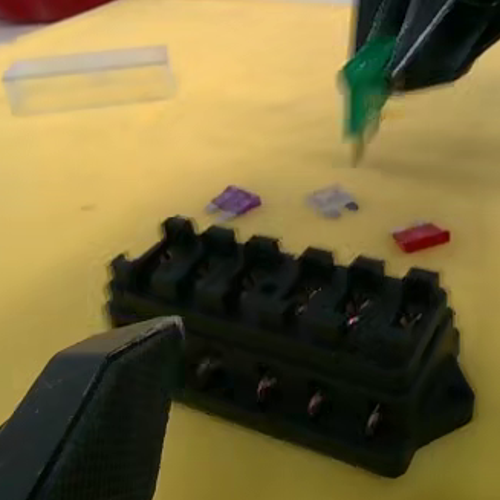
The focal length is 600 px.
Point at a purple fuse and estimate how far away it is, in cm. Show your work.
Location: (234, 202)
Edge pixels: (211, 212), (249, 193)
Size in the image = √((249 − 211)² + (212 − 193)²) = 42 px
Real size ≈ 1.8 cm
Depth = focal length × real size ÷ size in the image = 600 × 1.8 ÷ 42 = 25.7 cm
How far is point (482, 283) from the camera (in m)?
0.195
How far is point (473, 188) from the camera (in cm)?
24.6
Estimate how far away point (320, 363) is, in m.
0.139
